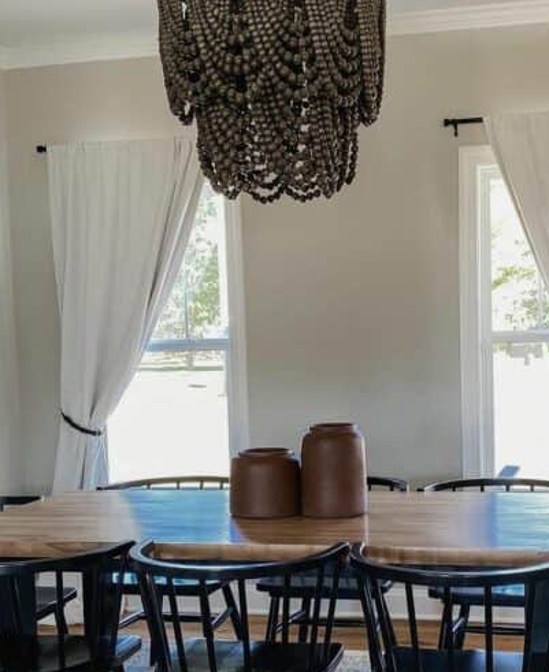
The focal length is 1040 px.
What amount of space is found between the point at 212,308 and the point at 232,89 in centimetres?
230

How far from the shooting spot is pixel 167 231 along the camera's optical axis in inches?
188

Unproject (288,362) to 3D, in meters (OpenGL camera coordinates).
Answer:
(0.06, -0.12, -4.73)

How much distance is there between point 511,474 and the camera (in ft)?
14.8

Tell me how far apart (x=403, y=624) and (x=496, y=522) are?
1778 millimetres

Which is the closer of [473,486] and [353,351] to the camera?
[473,486]

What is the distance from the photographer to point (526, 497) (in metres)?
3.29

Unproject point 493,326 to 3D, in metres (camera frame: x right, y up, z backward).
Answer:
(0.96, 0.04, -4.55)

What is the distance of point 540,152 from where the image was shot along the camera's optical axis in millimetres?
4367

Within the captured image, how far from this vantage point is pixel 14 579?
2955 millimetres

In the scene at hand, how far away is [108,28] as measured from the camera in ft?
15.7

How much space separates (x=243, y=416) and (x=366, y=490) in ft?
5.77

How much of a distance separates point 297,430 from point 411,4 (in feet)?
6.16

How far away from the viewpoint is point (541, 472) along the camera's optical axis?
4507 millimetres

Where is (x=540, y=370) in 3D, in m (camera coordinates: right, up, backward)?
(1.17, -0.15, -4.51)

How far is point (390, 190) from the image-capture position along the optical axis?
15.1 ft

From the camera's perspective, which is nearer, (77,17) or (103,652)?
(103,652)

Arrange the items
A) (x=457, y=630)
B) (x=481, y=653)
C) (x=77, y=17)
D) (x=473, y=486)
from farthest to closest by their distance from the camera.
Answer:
(x=77, y=17) → (x=473, y=486) → (x=457, y=630) → (x=481, y=653)

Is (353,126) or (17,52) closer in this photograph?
(353,126)

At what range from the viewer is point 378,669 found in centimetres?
244

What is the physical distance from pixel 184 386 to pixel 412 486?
1.17 meters

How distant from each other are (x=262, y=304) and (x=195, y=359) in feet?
1.39

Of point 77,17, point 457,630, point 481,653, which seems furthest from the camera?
point 77,17
